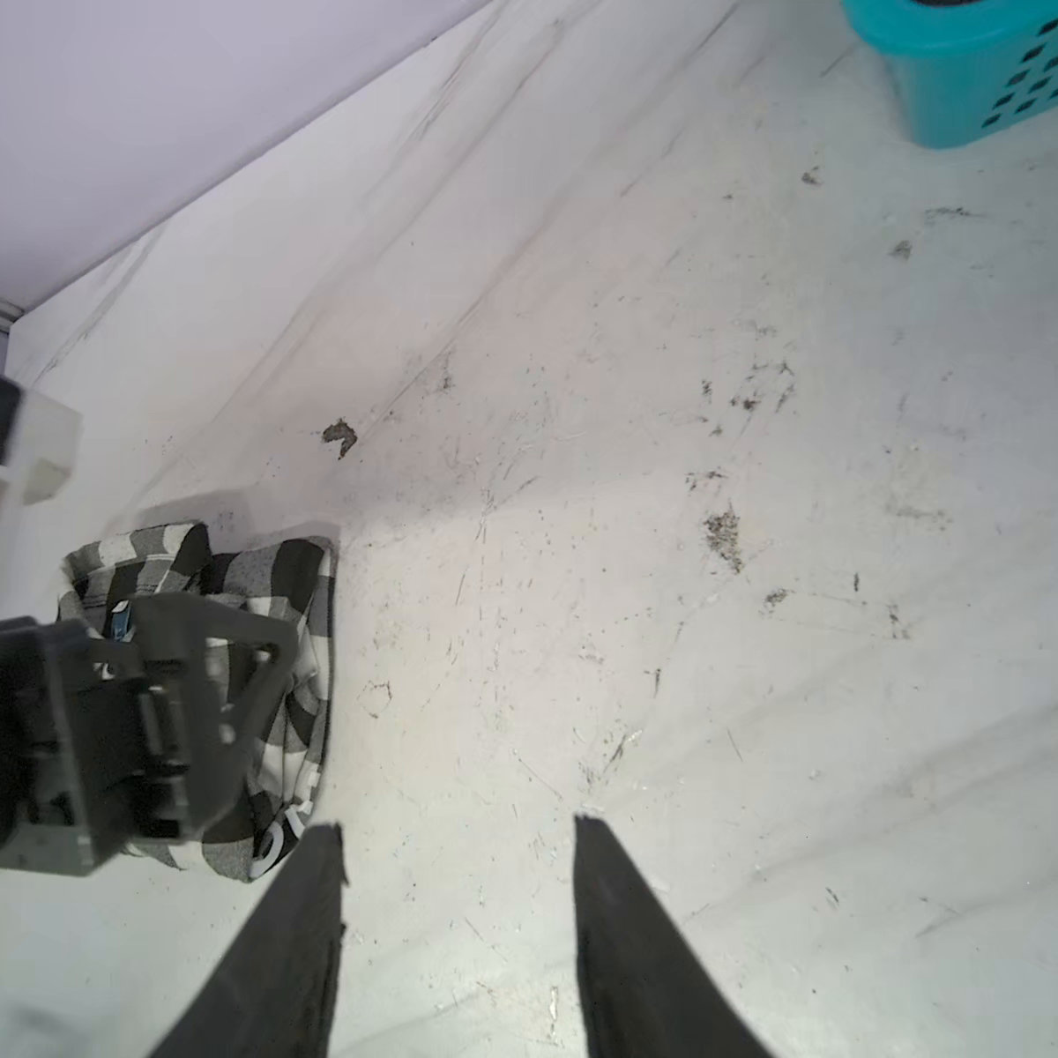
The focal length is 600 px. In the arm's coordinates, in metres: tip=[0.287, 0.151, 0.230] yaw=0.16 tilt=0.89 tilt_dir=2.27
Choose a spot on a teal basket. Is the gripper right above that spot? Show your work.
Teal basket: pixel (1008, 78)
Spot straight below the gripper: (697, 741)
Offset right in the image ≈ 0.140 m
Offset up in the image ≈ 0.223 m
Image right, in the arm's axes = (cos(yaw), sin(yaw)) = (cos(0.16), sin(0.16)) = (0.987, 0.159)
Image up, in the arm's axes = (-sin(yaw), cos(yaw)) = (-0.159, 0.987)
Move = offset right × image right + offset up × image up = 0.140 × (0.987, 0.159) + 0.223 × (-0.159, 0.987) = (0.103, 0.242) m
Target = tip + move = (0.287, 0.151) + (0.103, 0.242) = (0.390, 0.393) m
Distance to move = √(0.103² + 0.242²) = 0.263 m
Lined up (within 0.02 m)? 0.263 ≥ 0.02, so no
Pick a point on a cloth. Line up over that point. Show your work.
Cloth: pixel (279, 582)
Spot straight below the gripper: (697, 741)
Offset right in the image ≈ -0.234 m
Offset up in the image ≈ 0.083 m
Image right, in the arm's axes = (cos(yaw), sin(yaw)) = (cos(0.16), sin(0.16)) = (0.987, 0.159)
Image up, in the arm's axes = (-sin(yaw), cos(yaw)) = (-0.159, 0.987)
Move = offset right × image right + offset up × image up = -0.234 × (0.987, 0.159) + 0.083 × (-0.159, 0.987) = (-0.244, 0.045) m
Target = tip + move = (0.287, 0.151) + (-0.244, 0.045) = (0.043, 0.196) m
Distance to move = √((-0.244)² + 0.045²) = 0.248 m
Already lined up (within 0.02 m)? 0.248 ≥ 0.02, so no
